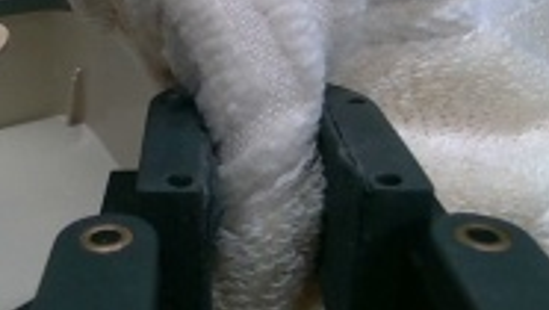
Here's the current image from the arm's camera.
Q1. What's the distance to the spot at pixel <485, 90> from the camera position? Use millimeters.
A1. 121 millimeters.

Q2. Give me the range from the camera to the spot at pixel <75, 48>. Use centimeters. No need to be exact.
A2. 35 centimeters.

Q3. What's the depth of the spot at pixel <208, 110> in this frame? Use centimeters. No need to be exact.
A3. 9 centimeters.

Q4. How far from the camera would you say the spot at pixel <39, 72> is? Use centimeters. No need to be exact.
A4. 36 centimeters.

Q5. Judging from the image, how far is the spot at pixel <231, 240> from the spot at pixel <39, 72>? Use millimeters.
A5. 301 millimeters.

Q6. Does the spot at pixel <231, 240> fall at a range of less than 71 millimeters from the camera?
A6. Nope.

